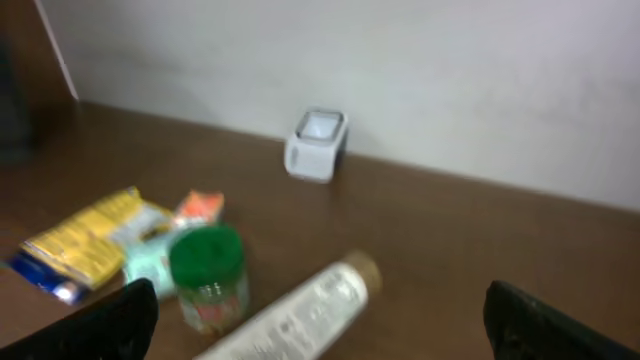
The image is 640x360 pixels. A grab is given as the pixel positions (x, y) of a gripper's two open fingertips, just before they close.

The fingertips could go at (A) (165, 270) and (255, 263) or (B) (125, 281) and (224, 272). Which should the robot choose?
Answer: A

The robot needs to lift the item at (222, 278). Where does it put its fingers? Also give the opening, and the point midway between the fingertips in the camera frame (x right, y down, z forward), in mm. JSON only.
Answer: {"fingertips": [[159, 283], [254, 259]], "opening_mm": 87, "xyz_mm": [-102, 88, 308]}

